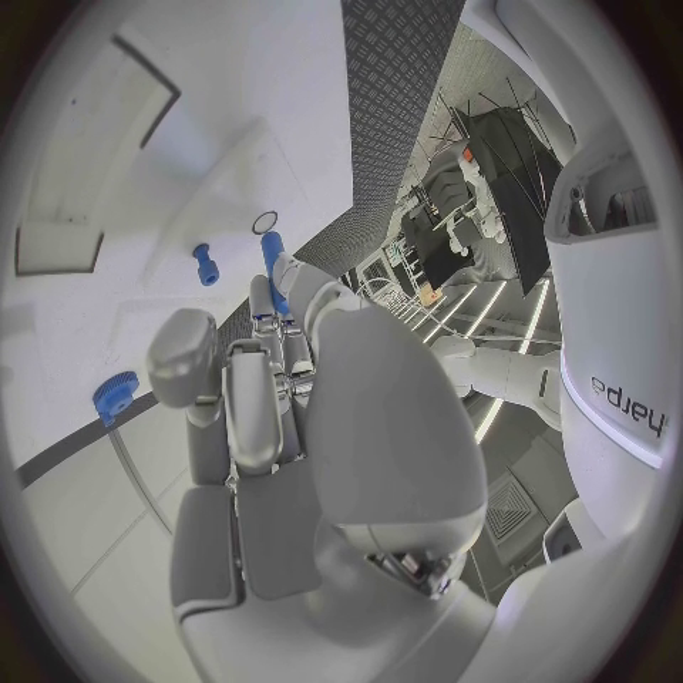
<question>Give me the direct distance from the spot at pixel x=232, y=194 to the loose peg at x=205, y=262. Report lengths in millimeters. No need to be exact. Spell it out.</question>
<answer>thirty-nine millimetres</answer>
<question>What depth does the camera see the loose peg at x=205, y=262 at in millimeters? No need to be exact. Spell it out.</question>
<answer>one hundred three millimetres</answer>
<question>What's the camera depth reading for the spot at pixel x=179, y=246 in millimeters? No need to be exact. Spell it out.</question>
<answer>eighty-nine millimetres</answer>
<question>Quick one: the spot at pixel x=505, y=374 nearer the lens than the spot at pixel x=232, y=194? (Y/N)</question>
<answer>N</answer>
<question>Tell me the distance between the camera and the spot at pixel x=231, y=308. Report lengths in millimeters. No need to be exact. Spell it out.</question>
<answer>two hundred thirty-three millimetres</answer>
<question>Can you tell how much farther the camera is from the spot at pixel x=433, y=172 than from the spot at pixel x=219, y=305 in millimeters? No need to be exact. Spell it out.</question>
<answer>eight hundred ninety-one millimetres</answer>
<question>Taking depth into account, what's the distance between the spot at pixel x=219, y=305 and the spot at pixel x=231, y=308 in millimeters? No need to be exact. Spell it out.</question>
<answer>thirty-three millimetres</answer>
